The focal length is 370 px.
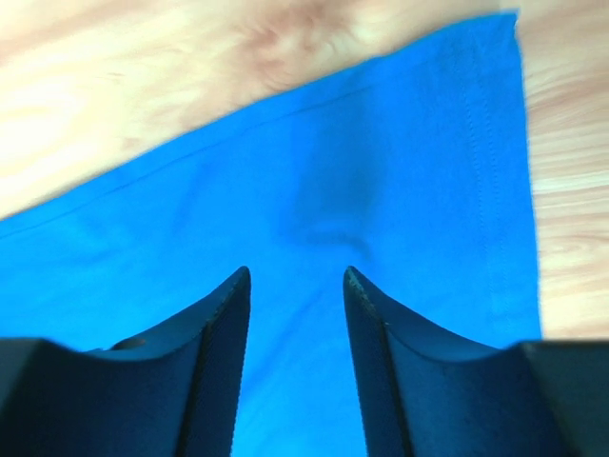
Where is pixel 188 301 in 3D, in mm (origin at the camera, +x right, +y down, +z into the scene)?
(-58, 39, 192)

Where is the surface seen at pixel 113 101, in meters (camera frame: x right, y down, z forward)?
(-0.082, -0.055, 0.161)

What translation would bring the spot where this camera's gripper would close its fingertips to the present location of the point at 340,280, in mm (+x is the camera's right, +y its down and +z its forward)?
(20, 5, 28)

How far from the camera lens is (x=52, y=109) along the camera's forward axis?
16.6 cm

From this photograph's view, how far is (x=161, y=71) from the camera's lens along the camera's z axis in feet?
0.507

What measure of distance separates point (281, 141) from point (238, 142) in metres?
0.019

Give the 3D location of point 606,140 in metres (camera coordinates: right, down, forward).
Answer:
(0.119, -0.034, 0.142)

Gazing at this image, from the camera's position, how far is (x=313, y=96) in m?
0.150

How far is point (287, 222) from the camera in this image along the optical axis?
0.170 meters

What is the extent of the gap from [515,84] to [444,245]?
7.0 centimetres

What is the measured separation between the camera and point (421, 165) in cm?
15.4

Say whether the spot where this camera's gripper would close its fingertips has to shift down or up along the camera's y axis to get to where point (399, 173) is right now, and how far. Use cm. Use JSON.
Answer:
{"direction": "up", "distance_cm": 4.3}

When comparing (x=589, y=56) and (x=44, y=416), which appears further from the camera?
(x=589, y=56)

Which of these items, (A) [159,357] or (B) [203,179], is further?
(B) [203,179]

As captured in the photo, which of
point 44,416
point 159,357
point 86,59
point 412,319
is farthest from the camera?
point 86,59

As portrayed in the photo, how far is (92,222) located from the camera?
182 mm

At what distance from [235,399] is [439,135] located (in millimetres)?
123

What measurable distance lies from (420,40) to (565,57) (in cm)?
5.3

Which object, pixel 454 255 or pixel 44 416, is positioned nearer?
pixel 44 416

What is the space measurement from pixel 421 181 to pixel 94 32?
15.0 cm

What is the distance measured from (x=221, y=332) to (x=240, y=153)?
0.294 ft

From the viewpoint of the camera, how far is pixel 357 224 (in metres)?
0.166

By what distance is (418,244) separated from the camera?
6.53 inches

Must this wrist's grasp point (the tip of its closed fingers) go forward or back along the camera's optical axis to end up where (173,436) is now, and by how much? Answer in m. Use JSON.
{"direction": "back", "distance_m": 0.083}

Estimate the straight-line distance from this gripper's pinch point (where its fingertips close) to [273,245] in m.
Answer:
0.031

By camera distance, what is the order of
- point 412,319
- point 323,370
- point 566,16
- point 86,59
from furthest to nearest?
point 323,370 > point 86,59 > point 566,16 > point 412,319

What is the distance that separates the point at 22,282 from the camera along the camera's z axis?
0.201 m
